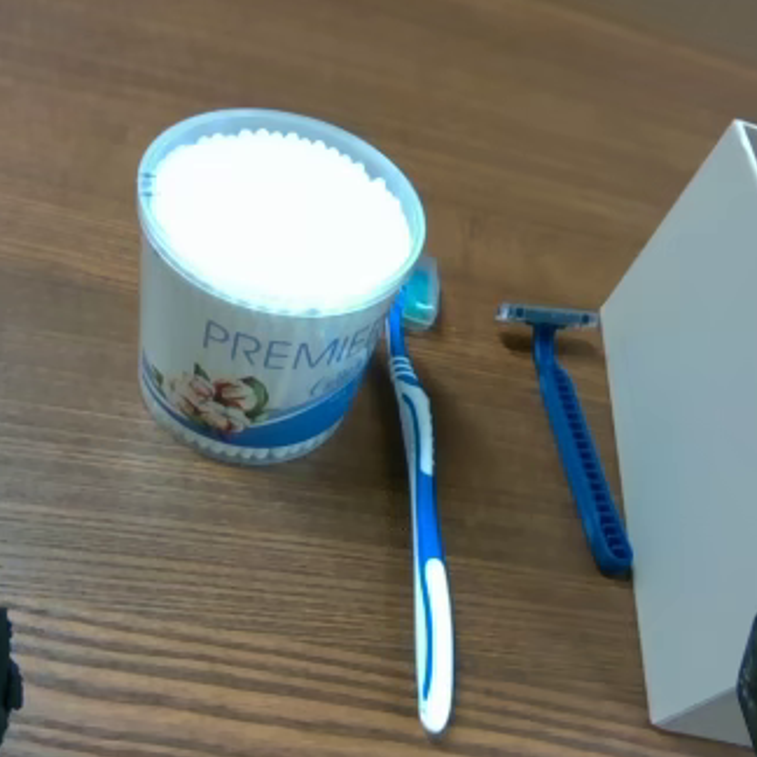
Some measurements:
> is it lined up with the container at (253, 363) within 2 cm or not
Answer yes or no.
No.
> is it lined up with the swab jar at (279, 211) within 1 cm or not
Answer yes or no.
No.
> I want to know how far the container at (253, 363) is from the camera.
20.8 cm.
